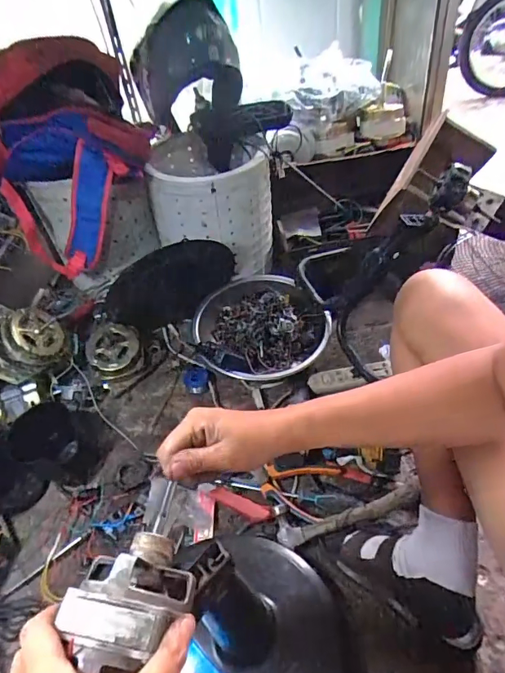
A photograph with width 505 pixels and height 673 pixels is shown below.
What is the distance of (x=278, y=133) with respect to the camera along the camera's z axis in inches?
43.67

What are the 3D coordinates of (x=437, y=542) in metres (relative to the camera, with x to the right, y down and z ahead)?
(0.236, 0.262, 0.583)

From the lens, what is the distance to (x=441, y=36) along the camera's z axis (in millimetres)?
1052

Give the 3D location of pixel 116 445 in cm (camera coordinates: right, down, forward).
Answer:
(-27.1, 21.8, 92.2)

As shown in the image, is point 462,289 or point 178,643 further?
point 462,289

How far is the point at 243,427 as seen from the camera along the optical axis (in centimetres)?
39.8

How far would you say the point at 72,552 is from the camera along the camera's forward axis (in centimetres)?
77.3

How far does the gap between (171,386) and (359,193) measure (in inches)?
26.55

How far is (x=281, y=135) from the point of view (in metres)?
1.128

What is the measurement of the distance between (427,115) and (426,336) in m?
0.828

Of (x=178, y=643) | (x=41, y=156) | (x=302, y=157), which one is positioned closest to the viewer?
(x=178, y=643)

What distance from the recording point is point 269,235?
1.096 meters

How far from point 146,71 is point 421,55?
2.696 ft

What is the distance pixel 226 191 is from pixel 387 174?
47.7cm

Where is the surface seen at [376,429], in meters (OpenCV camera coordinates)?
(0.112, 0.084, 0.411)

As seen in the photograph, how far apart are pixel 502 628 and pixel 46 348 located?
87.4cm

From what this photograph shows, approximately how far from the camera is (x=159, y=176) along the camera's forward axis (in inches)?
36.68

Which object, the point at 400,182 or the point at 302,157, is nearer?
the point at 400,182

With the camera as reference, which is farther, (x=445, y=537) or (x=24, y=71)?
(x=24, y=71)

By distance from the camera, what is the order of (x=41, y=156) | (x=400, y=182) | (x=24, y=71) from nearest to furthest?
(x=24, y=71) → (x=41, y=156) → (x=400, y=182)

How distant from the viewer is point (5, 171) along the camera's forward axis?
942 millimetres

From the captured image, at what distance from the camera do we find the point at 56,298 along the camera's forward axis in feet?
3.518

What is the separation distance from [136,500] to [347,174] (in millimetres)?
901
